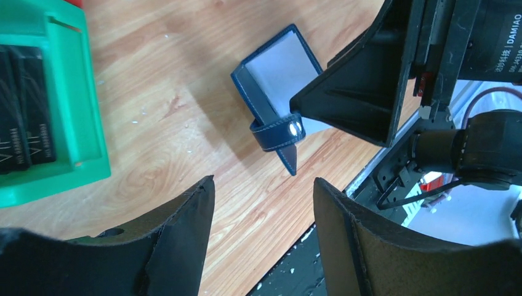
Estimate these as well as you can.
The approach depth from the fingertips to the dark credit card at (15, 160) is about 2.9 cm.
Looking through the camera, the navy card holder at (277, 70) is about 28.1 cm away.
The lateral offset of the dark credit card at (15, 160) from the gripper fingertips is 17.4 cm to the left.
The left-right offset of the navy card holder at (277, 70) with respect to the end effector is 1.4 cm to the right.
